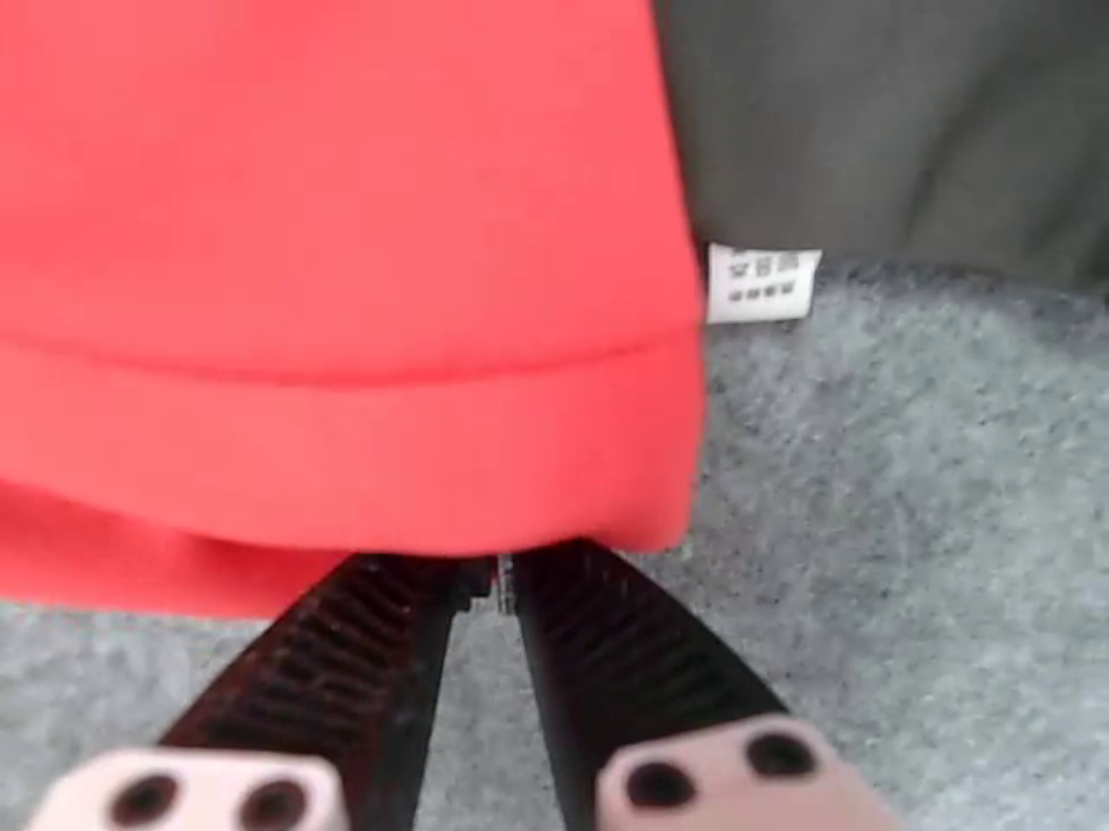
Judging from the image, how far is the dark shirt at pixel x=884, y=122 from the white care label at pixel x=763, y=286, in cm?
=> 2.6 cm
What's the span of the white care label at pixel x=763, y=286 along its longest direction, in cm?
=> 1.5 cm
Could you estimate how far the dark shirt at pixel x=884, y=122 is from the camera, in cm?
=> 9.9 cm
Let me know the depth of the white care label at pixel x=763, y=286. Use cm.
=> 11.2 cm
